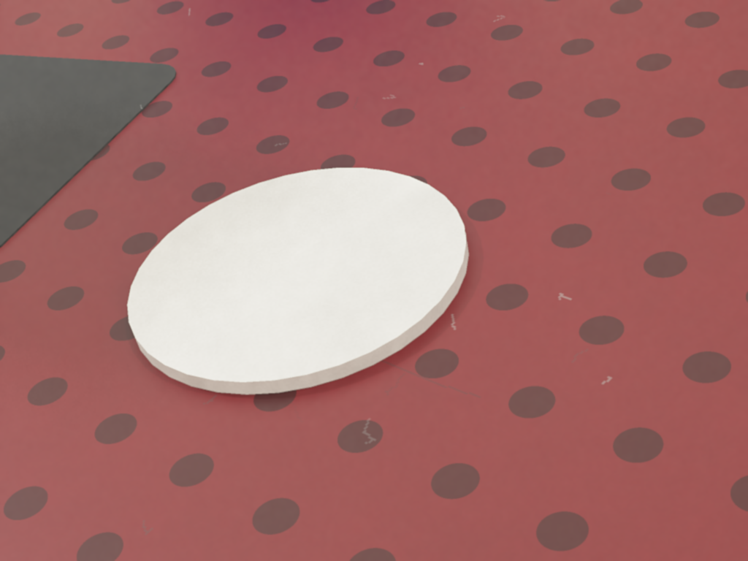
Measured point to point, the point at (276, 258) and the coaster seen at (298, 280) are 14 mm apart.
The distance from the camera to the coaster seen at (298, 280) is 359 mm.
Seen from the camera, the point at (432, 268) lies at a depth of 351 mm.
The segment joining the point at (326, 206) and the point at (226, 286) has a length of 40 mm.
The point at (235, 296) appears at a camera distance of 359 mm.
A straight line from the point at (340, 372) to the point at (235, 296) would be 44 mm long.
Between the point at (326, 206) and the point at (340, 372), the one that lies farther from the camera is the point at (326, 206).
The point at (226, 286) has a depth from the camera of 364 mm.
